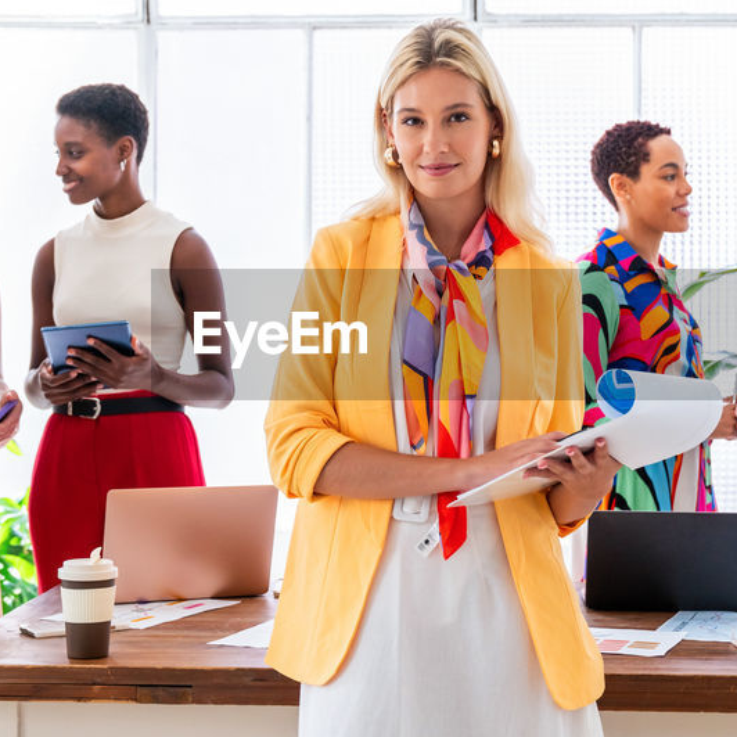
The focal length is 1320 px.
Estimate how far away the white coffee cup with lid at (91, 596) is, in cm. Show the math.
Edges: (93, 549), (103, 658)
Actual span ≈ 16.0 cm
Apparent span = √((103 − 93)² + (658 − 549)²) = 109 px
Depth = focal length × actual span ÷ apparent span = 1320 × 16.0 ÷ 109 = 193.8 cm
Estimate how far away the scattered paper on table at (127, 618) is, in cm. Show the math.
Edges: (21, 623), (235, 604)
Actual span ≈ 35.8 cm
Apparent span = √((235 − 21)² + (623 − 604)²) = 215 px
Depth = focal length × actual span ÷ apparent span = 1320 × 35.8 ÷ 215 = 219.8 cm
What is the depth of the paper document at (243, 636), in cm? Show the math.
Edges: (210, 646), (274, 621)
Actual span ≈ 10.5 cm
Apparent span = √((274 − 210)² + (646 − 621)²) = 69 px
Depth = focal length × actual span ÷ apparent span = 1320 × 10.5 ÷ 69 = 200.9 cm
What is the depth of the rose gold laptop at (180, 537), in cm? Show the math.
Edges: (103, 546), (273, 541)
Actual span ≈ 30.0 cm
Apparent span = √((273 − 103)² + (546 − 541)²) = 170 px
Depth = focal length × actual span ÷ apparent span = 1320 × 30.0 ÷ 170 = 232.9 cm
